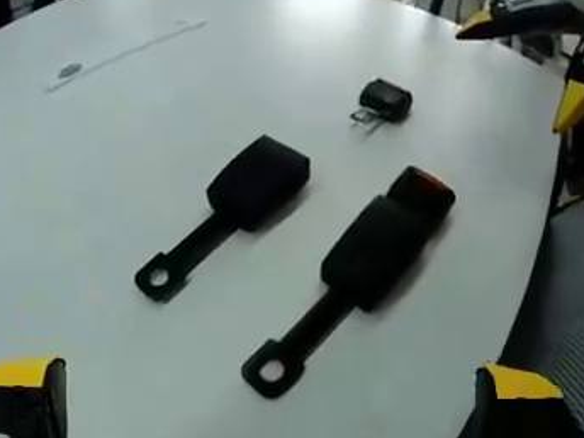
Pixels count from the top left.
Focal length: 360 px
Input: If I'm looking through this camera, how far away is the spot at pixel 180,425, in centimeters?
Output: It's about 17.0 cm away.
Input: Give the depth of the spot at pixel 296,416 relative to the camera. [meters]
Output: 0.183 m or so.
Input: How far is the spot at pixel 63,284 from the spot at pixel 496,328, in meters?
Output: Around 0.311 m.
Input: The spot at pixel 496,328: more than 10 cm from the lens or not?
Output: yep
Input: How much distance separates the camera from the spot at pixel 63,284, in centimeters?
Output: Close to 21.2 cm.
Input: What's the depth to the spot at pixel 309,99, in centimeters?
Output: 38.2 cm from the camera.
